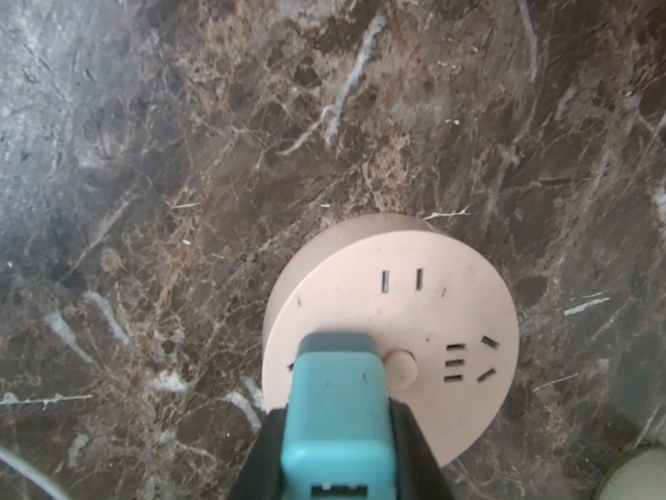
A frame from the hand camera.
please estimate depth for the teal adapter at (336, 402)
about 8.5 cm

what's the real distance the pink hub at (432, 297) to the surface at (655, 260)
about 14.4 cm

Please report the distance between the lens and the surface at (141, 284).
about 13.4 cm

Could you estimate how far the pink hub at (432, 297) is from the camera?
about 11.8 cm

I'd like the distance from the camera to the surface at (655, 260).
about 17.3 cm

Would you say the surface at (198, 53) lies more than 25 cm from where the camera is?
no

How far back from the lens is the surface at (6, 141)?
about 11.4 cm

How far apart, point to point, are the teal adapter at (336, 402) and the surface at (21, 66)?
about 13.8 cm

